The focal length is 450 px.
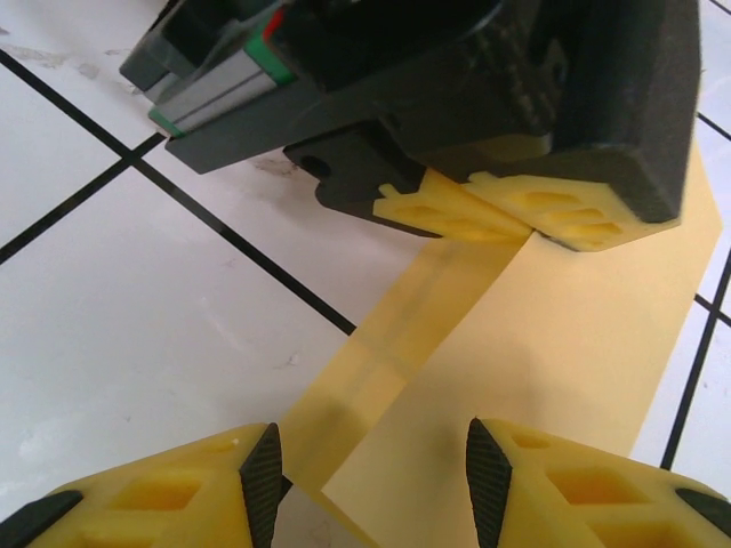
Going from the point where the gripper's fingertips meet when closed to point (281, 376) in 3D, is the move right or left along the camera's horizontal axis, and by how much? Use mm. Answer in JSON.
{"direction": "left", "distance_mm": 26}

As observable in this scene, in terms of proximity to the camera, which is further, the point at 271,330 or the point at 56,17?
the point at 56,17

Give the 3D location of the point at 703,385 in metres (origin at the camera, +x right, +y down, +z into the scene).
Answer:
(0.124, 0.039, 0.164)

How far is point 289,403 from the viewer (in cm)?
12.8

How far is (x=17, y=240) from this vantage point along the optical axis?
0.413 ft

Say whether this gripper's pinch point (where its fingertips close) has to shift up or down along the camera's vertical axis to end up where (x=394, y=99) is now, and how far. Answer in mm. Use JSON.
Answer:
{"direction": "up", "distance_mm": 56}

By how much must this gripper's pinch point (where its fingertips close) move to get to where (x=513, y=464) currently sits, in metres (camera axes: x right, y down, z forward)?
(0.021, -0.005, -0.023)

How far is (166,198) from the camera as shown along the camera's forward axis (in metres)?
0.141

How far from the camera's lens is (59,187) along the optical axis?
0.134 m

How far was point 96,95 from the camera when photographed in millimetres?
148

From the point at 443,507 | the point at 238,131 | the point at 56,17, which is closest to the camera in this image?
the point at 238,131

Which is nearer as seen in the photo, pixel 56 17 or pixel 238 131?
pixel 238 131

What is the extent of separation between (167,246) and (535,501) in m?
0.119

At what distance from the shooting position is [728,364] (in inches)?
6.71

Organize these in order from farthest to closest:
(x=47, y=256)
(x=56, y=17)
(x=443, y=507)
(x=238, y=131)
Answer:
(x=56, y=17), (x=47, y=256), (x=443, y=507), (x=238, y=131)

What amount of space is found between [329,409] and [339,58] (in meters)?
0.100

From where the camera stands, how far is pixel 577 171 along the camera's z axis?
2.48 inches

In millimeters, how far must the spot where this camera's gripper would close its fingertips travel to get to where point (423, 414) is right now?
18

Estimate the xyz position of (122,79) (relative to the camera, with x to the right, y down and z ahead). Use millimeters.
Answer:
(-82, -68, 152)

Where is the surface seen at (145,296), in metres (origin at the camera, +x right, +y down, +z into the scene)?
(-0.063, 0.005, 0.129)

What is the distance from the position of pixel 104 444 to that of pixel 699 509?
12.3cm

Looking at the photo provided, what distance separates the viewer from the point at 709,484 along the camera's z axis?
15.0 centimetres

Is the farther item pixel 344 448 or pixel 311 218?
pixel 311 218

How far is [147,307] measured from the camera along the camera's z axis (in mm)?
128

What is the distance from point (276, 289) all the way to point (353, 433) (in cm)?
4.8

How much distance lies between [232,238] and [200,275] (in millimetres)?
16

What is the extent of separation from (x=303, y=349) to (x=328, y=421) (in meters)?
0.022
